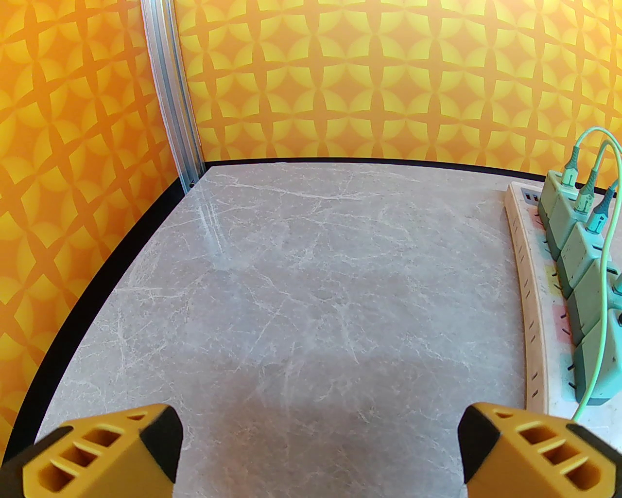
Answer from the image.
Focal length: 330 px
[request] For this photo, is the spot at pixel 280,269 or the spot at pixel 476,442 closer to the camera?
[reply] The spot at pixel 476,442 is nearer the lens.
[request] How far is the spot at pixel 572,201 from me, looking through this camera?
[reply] It's roughly 0.190 m from the lens.
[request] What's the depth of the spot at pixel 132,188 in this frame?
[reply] It's about 0.363 m away.
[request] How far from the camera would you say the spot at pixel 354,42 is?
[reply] Maybe 0.331 m.
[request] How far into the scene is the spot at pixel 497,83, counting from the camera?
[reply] The camera is 0.320 m from the spot at pixel 497,83.
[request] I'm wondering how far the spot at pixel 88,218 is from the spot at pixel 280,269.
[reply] Around 0.226 m, point to point.
